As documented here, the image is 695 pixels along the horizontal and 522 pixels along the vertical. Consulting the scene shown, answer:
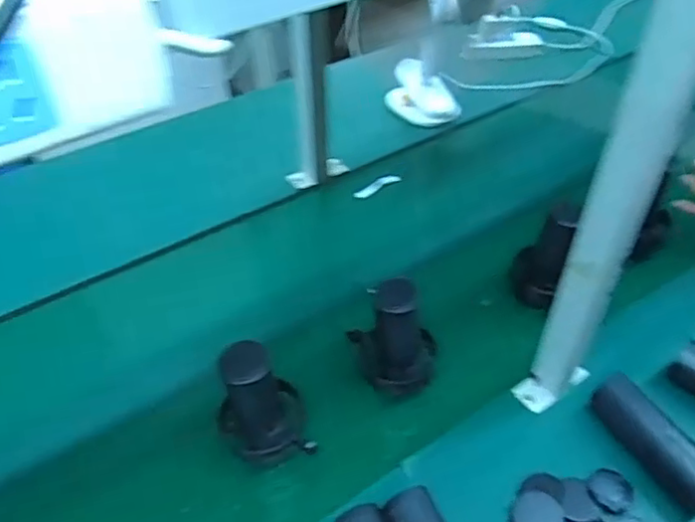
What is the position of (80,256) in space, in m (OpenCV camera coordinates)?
(-0.401, -0.007, 0.958)

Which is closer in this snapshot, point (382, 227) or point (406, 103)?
point (382, 227)

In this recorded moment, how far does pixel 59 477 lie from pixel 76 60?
792 mm

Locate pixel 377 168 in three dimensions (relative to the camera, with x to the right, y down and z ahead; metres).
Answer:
(0.051, -0.157, 1.074)

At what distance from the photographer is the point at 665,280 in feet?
2.545

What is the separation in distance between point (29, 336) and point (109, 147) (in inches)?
12.10

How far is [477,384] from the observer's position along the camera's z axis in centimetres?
94.4

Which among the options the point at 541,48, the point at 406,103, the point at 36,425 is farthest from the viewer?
the point at 541,48

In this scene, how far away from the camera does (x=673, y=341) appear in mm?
779

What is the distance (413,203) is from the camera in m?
1.038

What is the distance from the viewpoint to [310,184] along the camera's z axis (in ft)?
3.531

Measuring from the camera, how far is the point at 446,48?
1.233 metres

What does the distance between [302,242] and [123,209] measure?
0.939ft

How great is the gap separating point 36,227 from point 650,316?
84.5 cm

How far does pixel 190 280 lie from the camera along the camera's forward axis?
1.024 metres

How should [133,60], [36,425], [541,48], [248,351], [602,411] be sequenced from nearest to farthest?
1. [133,60]
2. [248,351]
3. [602,411]
4. [36,425]
5. [541,48]

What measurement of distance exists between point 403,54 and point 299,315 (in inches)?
21.61

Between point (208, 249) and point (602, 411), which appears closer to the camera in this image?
point (602, 411)

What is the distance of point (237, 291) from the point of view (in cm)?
103.5

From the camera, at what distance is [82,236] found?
96.0 cm

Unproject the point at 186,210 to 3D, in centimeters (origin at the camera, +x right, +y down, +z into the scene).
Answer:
(-26.3, -8.3, 104.0)

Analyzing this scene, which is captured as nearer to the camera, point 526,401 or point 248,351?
point 248,351

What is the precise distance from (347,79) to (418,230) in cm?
40.9
